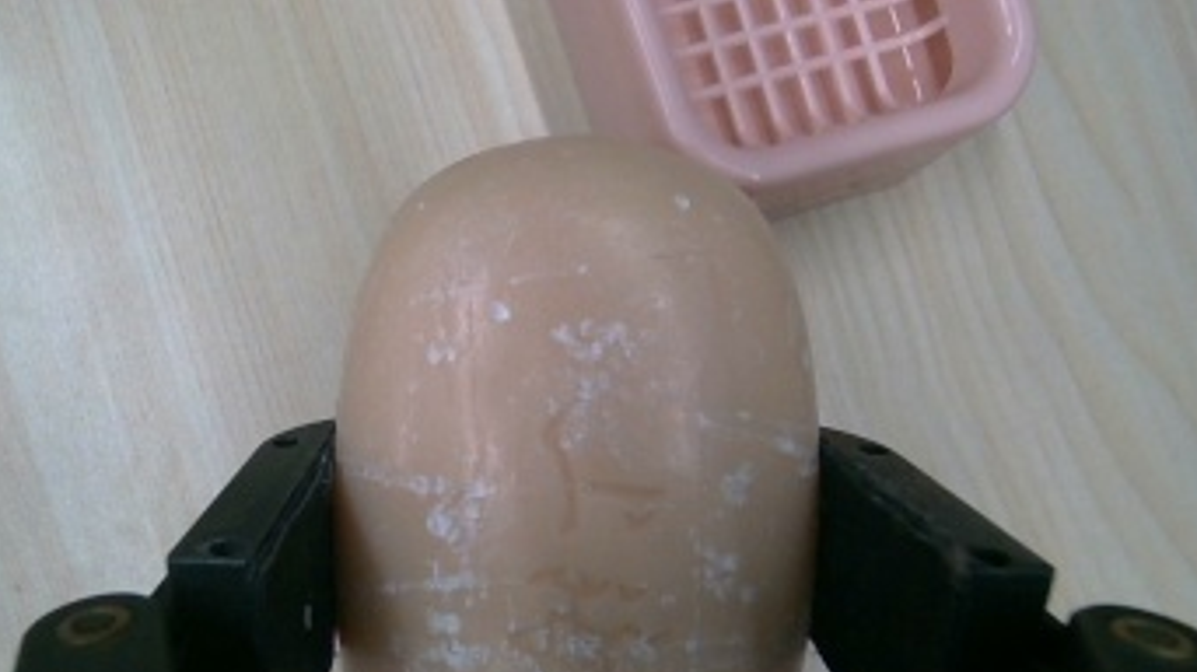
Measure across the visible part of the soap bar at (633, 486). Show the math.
Physical size ≈ 5.1 cm
Edge pixels: (337, 486), (813, 486)
Size in pixels = 813 − 337 = 476 px
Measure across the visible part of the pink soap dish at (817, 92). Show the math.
Physical size ≈ 8.6 cm
Edge pixels: (586, 105), (1009, 105)
Size in pixels = 1009 − 586 = 423 px
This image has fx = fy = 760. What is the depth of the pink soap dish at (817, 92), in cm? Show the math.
Depth = focal length × physical size / size in pixels = 760 × 8.6 / 423 = 15.5 cm
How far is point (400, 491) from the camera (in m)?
0.077
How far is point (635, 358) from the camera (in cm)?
7.3
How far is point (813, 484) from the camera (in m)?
0.084
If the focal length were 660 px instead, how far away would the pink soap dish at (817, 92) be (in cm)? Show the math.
Depth = focal length × physical size / size in pixels = 660 × 8.6 / 423 = 13.4 cm
